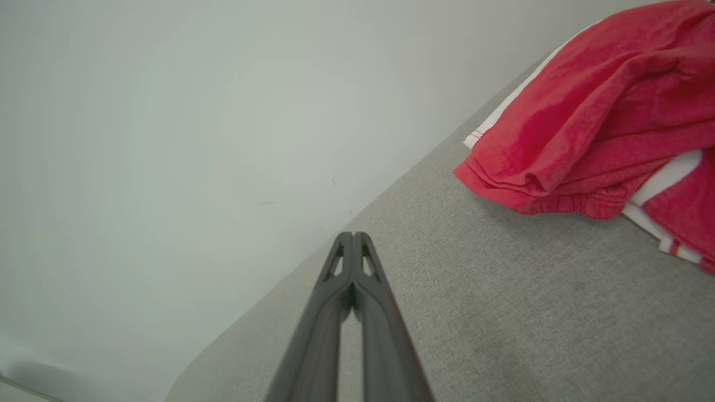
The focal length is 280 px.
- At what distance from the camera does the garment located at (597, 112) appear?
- The camera is separated from the garment located at (597, 112) by 134 millimetres.
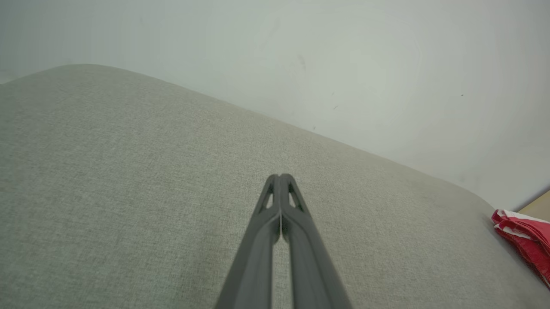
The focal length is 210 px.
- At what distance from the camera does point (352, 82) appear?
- The camera is separated from point (352, 82) by 576 millimetres.
